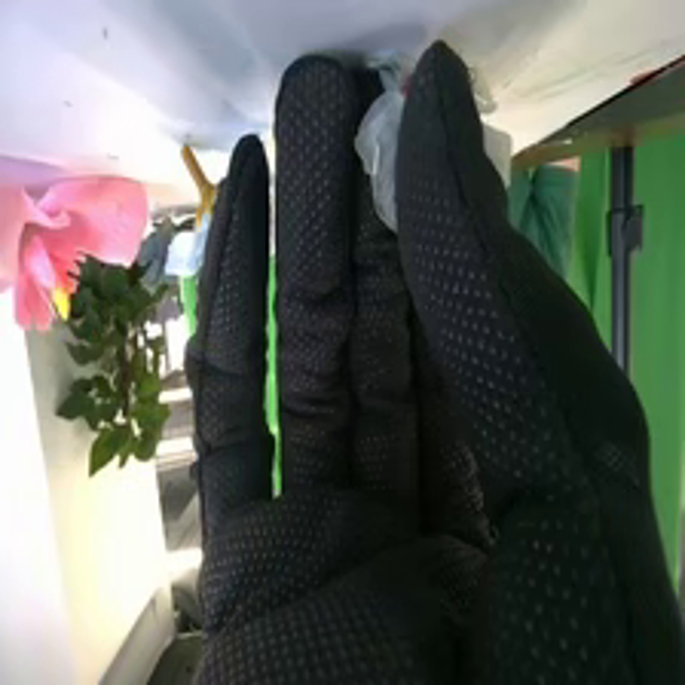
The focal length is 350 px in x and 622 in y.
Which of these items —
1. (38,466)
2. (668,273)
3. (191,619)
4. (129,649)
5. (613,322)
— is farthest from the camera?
(191,619)

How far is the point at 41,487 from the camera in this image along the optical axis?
83.30 inches

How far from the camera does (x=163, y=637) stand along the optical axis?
10.362ft

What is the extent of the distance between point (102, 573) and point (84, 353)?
0.935 meters

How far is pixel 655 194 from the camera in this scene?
1.116 m

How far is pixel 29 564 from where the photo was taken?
215.0 centimetres

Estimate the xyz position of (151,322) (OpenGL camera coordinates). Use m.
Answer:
(-1.493, 0.077, -2.641)

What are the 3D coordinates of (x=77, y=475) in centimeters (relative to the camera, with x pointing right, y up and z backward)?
(-181.1, -51.4, -231.5)

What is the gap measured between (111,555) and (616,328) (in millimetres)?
3157

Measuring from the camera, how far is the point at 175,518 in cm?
350.8

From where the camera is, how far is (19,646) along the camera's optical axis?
219.0 cm

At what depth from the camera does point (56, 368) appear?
2196 mm

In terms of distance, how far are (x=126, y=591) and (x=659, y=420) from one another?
3368mm

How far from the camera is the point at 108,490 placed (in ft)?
8.387

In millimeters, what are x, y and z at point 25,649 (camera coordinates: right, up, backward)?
(-2038, -1110, -2194)

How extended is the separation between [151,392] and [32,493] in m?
0.753

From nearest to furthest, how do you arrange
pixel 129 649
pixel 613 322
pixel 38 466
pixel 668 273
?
1. pixel 613 322
2. pixel 668 273
3. pixel 38 466
4. pixel 129 649

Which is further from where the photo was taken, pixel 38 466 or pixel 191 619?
pixel 191 619

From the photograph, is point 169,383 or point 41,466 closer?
point 41,466

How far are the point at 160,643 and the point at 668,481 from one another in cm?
363.9

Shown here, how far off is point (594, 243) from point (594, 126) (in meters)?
1.135

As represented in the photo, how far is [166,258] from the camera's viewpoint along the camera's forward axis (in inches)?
8.37

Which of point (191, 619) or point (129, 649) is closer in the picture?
point (129, 649)
